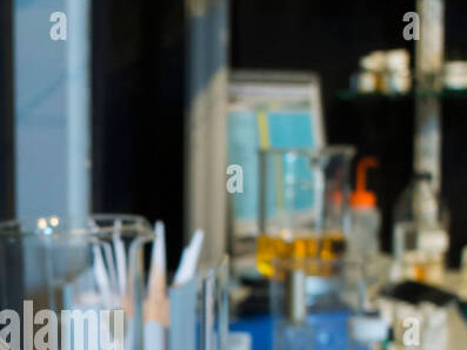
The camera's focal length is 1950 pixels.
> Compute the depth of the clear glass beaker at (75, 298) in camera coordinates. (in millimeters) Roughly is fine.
888 mm
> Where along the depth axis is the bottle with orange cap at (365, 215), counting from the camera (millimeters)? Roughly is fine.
1601 mm
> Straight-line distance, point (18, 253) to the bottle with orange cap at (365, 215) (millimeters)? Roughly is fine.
759 mm
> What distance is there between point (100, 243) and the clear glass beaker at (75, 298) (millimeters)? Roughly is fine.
28 mm
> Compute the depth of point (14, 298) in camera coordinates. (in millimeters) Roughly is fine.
898 mm
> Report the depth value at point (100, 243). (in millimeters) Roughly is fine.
891 mm
